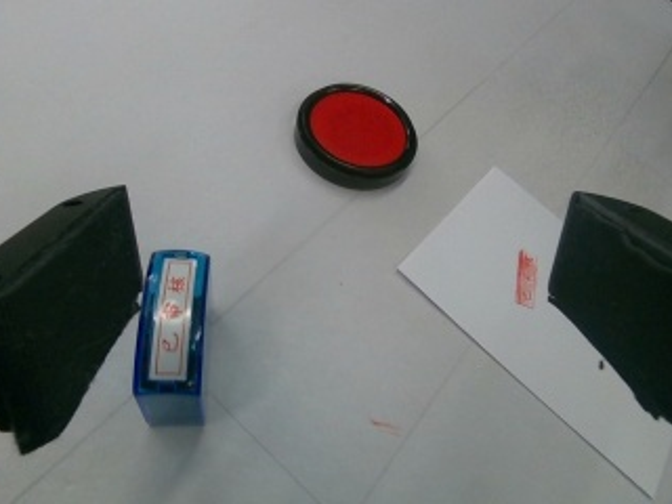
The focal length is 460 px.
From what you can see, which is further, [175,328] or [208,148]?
[208,148]

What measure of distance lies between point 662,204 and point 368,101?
206mm

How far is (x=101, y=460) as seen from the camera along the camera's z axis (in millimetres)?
158

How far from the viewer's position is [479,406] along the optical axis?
20.5cm

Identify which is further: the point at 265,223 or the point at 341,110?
the point at 341,110

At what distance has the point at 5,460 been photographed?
151 mm

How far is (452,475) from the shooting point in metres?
0.19

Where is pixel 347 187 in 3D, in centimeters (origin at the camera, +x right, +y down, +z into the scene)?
(0.6, -3.4, 24.5)

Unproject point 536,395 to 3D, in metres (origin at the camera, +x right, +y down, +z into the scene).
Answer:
(0.092, 0.066, 0.214)

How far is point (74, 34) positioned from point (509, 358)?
293 mm

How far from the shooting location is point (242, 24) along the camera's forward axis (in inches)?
11.49

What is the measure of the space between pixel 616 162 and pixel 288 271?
0.24 m

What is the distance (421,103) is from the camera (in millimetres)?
295

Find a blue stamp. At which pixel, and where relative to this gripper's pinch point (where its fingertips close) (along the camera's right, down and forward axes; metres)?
[173, 337], offset (-0.047, 0.029, 0.023)

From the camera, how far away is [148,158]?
0.23 metres

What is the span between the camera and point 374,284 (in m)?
0.22

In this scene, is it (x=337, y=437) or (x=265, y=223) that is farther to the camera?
(x=265, y=223)
